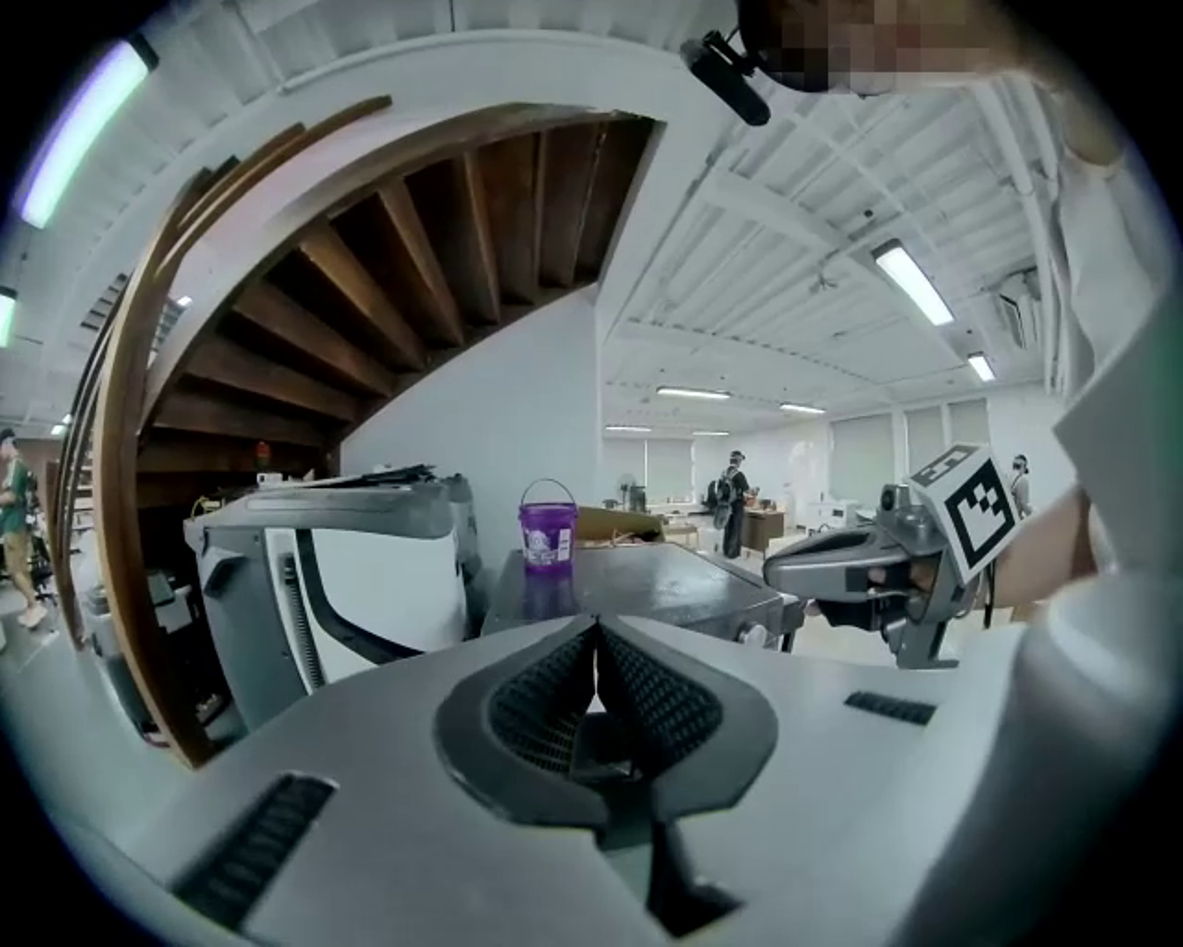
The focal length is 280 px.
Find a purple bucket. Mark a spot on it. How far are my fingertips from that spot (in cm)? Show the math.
Where the fingertips would meet: at (609, 602), depth ≈ 11.0 cm
Purple bucket: at (548, 524), depth ≈ 70.3 cm
Forward = object depth - fingertip depth = 70.3 - 11.0 = 59.3 cm
Right of the fingertips ≈ -11.7 cm
Down from the fingertips ≈ 7.5 cm
Distance = √(forward² + right² + down²) = √(59.3² + (-11.7)² + 7.5²) = 60.9 cm
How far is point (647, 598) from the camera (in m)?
0.55
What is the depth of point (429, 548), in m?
0.57
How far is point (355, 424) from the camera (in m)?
1.47
